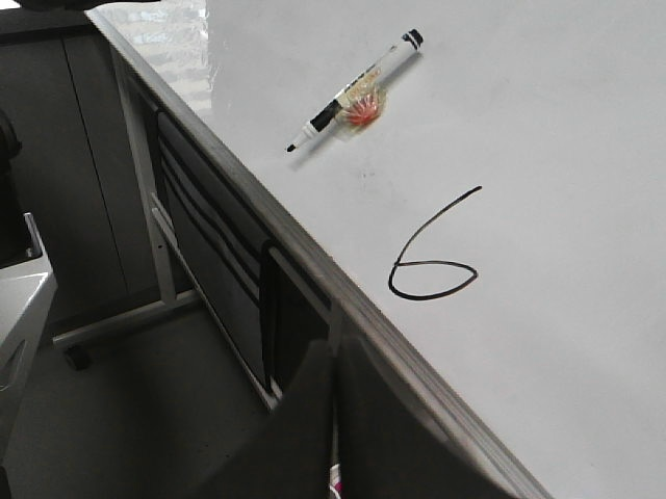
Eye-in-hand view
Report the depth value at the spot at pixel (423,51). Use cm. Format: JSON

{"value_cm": 42.0}

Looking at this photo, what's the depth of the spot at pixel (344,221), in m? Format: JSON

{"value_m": 0.395}

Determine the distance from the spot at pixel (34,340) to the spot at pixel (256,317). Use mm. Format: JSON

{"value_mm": 263}

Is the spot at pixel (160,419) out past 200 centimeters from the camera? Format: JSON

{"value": false}

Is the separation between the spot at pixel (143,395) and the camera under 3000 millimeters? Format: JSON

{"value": true}

